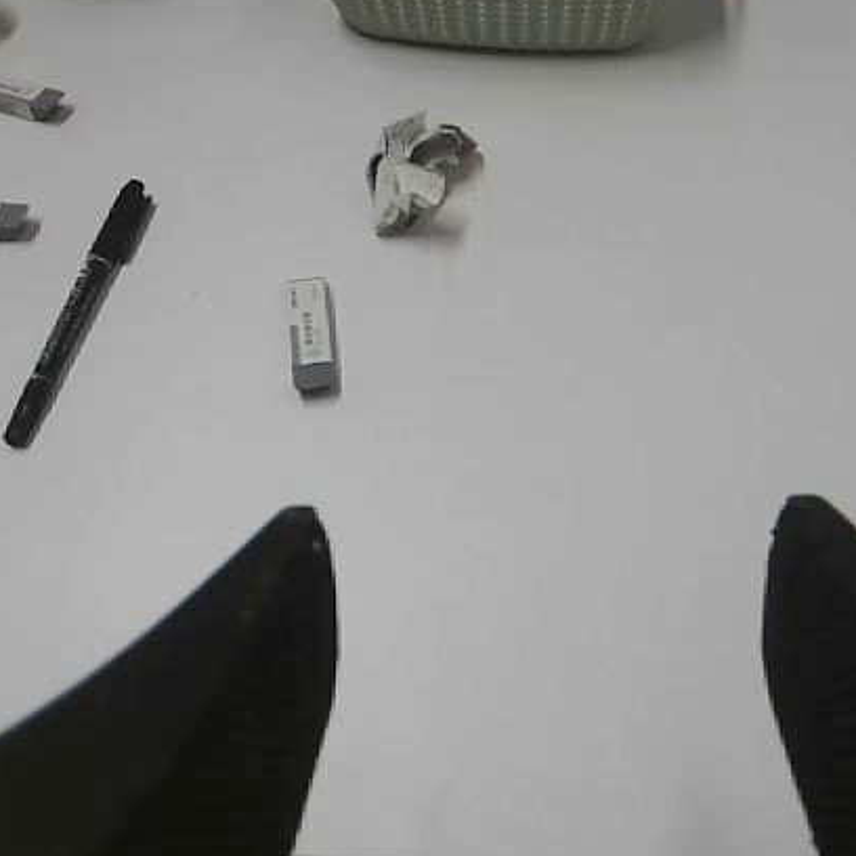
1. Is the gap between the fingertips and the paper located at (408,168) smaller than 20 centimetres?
Nope
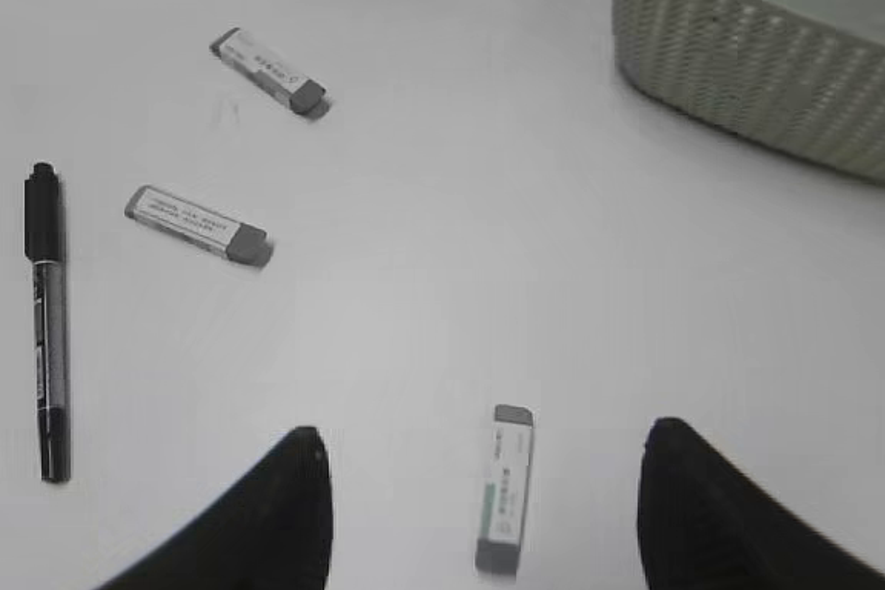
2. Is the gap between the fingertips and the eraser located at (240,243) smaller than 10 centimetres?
Nope
